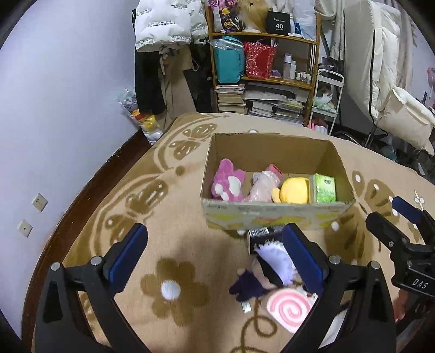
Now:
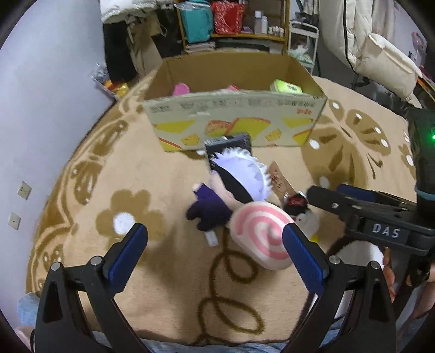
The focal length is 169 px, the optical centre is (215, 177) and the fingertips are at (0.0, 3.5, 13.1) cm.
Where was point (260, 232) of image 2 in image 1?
[287, 311]
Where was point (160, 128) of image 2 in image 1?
[211, 216]
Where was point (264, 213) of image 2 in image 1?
[292, 298]
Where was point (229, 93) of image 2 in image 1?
[280, 204]
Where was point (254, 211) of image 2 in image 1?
[285, 295]
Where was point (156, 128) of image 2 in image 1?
[207, 215]
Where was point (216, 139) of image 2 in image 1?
[259, 230]
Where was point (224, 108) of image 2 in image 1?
[272, 211]
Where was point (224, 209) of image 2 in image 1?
[260, 289]
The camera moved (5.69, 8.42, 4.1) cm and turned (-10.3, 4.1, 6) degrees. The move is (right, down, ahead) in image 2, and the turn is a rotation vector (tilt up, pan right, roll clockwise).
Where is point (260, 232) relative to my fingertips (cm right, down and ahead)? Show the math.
In image 1: (287, 311)
Lens distortion: too large to triangulate
Estimated depth: about 15.1 cm
Right of the camera: about 4.3 cm
Down from the camera: about 5.3 cm
Offset = (right, down, depth) - fingertips = (4.3, 5.3, 15.1) - (0.0, 3.5, 13.1) = (4.3, 1.8, 2.0) cm
Between the fingers? no
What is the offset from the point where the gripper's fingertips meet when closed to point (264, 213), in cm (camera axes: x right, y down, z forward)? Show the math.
In image 1: (292, 298)
Lens distortion: too large to triangulate
Estimated depth: about 15.9 cm
Right of the camera: about 4.9 cm
Down from the camera: about 3.6 cm
Offset = (right, down, depth) - fingertips = (4.9, 3.6, 15.9) - (0.0, 3.5, 13.1) = (4.9, 0.1, 2.8) cm
Between the fingers? no
